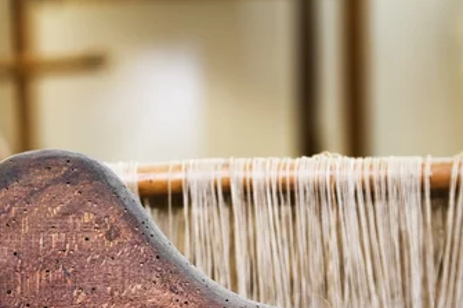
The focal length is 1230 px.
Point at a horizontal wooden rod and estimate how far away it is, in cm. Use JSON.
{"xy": [289, 178], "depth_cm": 112.1}
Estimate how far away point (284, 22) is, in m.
3.288
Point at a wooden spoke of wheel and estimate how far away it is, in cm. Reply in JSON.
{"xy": [35, 66], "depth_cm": 249.9}
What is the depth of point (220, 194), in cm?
113.0
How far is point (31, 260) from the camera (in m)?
1.023
